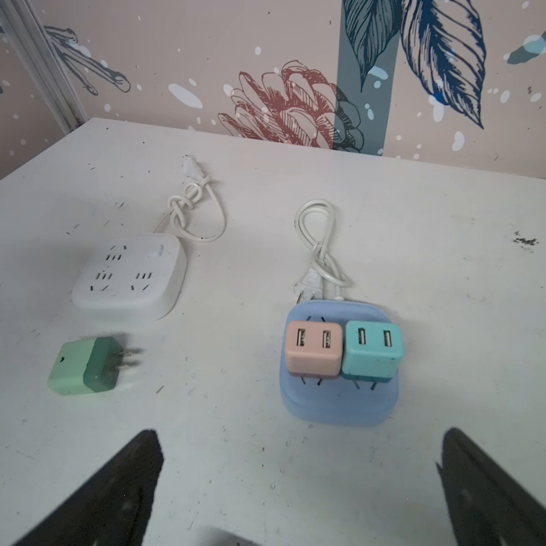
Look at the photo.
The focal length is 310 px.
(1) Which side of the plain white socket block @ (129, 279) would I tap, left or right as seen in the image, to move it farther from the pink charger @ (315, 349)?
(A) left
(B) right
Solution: (B)
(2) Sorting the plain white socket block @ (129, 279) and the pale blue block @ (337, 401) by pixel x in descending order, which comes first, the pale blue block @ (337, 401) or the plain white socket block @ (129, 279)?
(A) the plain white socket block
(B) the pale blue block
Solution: (B)
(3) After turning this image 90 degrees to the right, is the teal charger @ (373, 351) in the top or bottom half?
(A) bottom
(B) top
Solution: (A)
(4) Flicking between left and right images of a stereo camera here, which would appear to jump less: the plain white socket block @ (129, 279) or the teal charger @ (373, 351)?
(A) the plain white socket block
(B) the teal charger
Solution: (A)
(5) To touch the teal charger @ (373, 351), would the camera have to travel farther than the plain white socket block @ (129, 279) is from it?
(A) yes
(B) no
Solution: (B)
